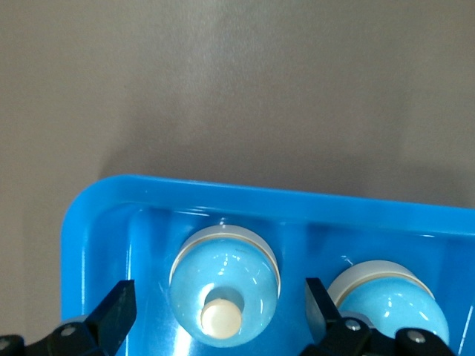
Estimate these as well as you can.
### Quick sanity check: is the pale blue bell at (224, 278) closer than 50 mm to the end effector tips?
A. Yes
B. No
A

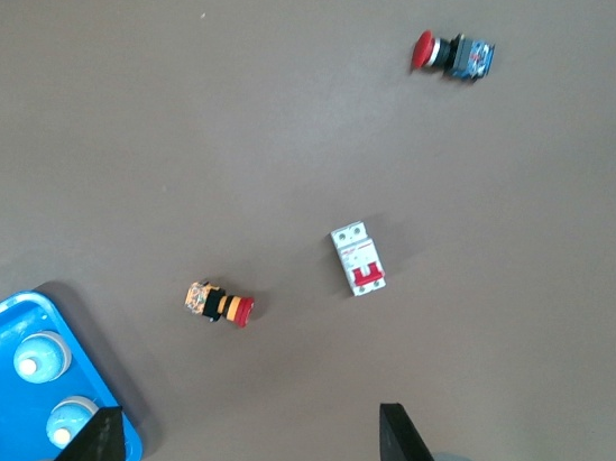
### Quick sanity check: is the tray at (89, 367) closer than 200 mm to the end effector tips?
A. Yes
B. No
B

